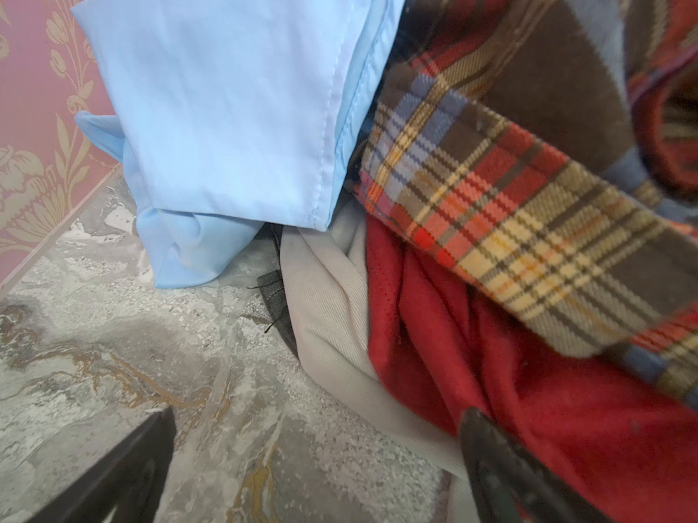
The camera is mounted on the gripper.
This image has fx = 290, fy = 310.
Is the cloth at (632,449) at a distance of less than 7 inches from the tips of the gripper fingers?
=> Yes.
